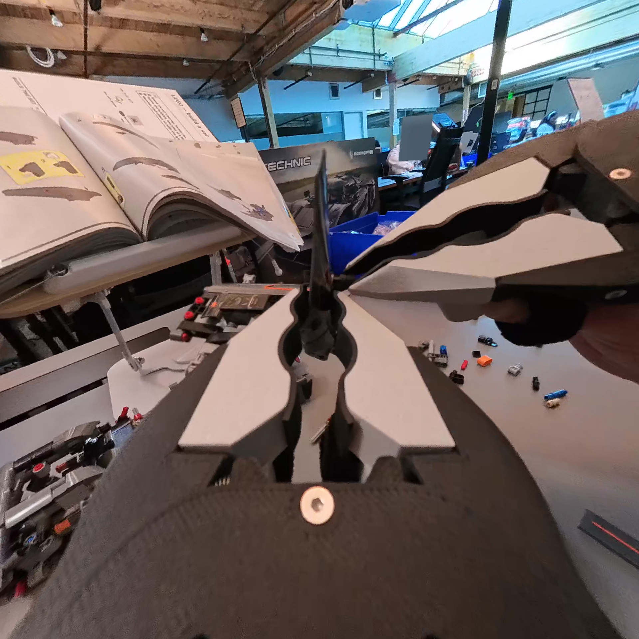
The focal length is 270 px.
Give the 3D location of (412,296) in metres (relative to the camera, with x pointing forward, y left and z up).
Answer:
(0.127, -0.044, 0.011)

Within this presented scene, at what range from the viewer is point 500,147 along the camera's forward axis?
15.776 feet

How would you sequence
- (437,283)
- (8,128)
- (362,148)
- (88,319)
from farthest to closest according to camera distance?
(88,319), (362,148), (8,128), (437,283)

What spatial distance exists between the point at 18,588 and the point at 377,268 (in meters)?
0.315

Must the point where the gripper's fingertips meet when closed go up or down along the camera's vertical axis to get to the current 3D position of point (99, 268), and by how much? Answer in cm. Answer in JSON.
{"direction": "up", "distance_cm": 3.3}

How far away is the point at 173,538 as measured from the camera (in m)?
0.045

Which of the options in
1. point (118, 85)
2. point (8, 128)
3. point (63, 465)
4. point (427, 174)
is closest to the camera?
point (63, 465)

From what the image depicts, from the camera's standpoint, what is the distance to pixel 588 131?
0.120 metres

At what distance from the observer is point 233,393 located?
0.250ft

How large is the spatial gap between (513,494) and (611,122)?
0.537 feet

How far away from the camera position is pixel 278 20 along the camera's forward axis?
4716mm

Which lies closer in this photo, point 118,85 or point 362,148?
point 118,85

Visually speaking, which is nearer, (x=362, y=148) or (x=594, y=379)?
(x=594, y=379)

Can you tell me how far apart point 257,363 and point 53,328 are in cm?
212.2

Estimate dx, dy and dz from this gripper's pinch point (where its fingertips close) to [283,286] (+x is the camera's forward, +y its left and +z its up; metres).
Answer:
(0.030, 0.025, 0.007)

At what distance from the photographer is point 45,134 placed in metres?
0.275

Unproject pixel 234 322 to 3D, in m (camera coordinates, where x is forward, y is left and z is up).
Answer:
(0.169, 0.054, -0.002)

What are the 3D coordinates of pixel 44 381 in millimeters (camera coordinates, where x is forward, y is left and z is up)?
(406, 416, -94)

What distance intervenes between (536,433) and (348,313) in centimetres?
23.9

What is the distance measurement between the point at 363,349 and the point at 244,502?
0.057 meters

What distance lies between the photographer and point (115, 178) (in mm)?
275

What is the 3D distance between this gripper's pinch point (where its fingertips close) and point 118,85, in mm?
507

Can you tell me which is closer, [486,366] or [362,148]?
[486,366]

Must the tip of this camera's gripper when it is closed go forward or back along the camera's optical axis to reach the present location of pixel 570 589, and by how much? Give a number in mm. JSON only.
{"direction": "back", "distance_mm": 109}

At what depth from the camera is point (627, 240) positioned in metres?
0.096

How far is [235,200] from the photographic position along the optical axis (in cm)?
38.1

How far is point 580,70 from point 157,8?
6.759m
